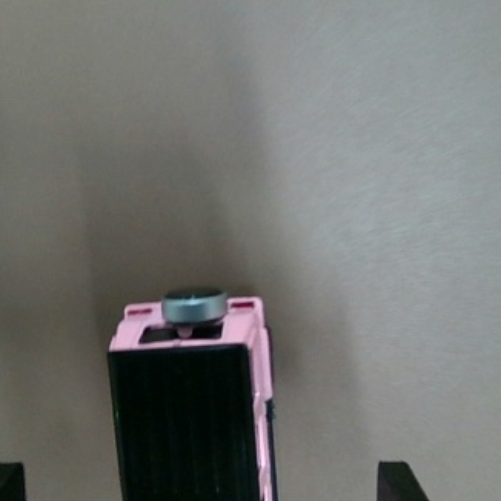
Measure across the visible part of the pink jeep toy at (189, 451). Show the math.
Real span ≈ 5.1 cm
Edge pixels: (119, 456), (272, 446)
Span in pixels = √((272 - 119)² + (456 - 446)²) = 153 px
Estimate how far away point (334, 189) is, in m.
0.217
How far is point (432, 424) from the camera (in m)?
0.226
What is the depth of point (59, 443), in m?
0.233
